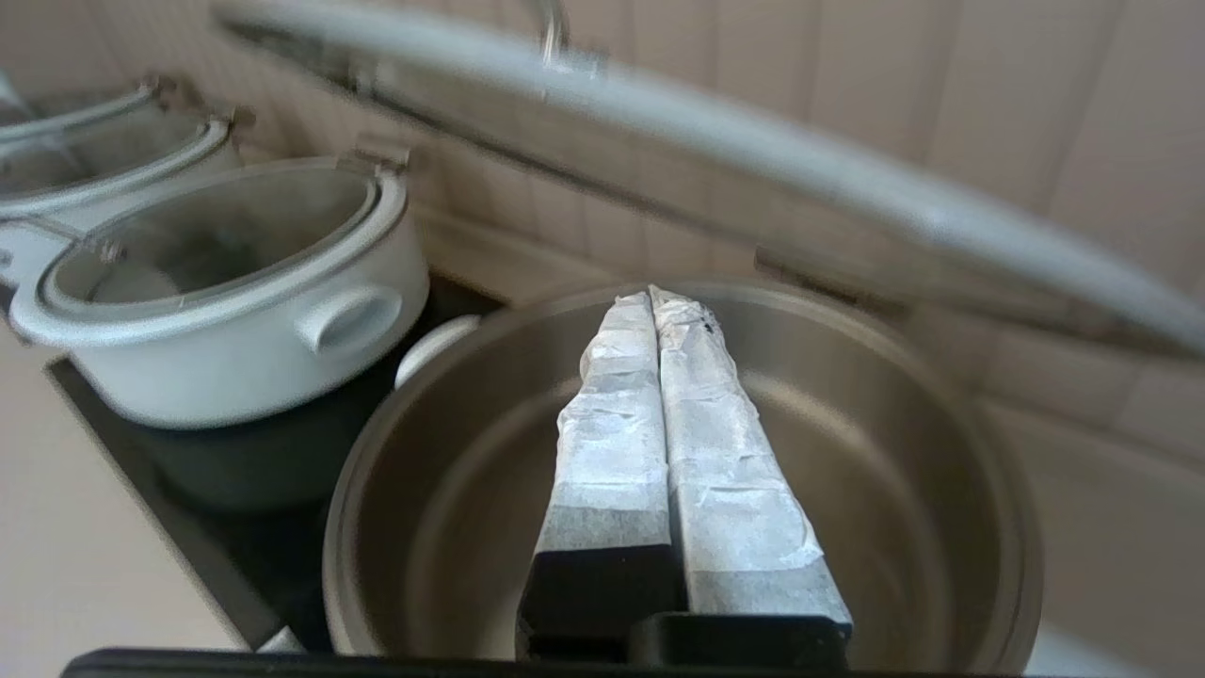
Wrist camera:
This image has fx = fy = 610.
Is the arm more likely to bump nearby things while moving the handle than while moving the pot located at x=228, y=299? No
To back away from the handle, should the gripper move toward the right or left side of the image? Right
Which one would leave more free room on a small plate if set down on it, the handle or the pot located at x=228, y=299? The handle
